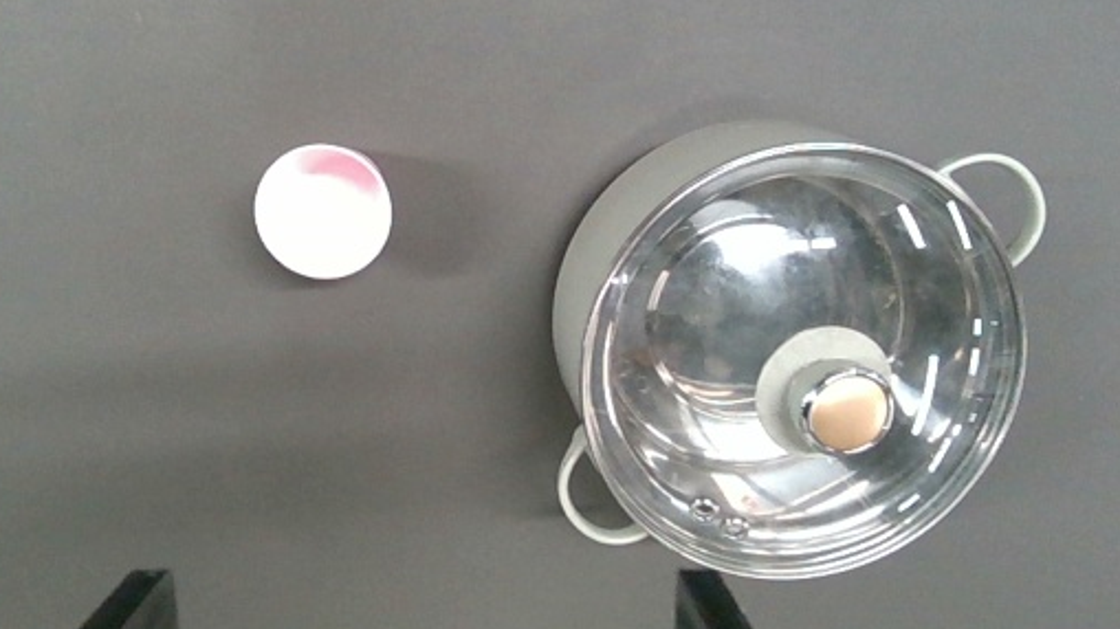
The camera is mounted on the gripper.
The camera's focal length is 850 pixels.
The range from the camera to the lid @ (804, 346) is 414mm.
The breadth of the lid @ (804, 346) is about 243mm.
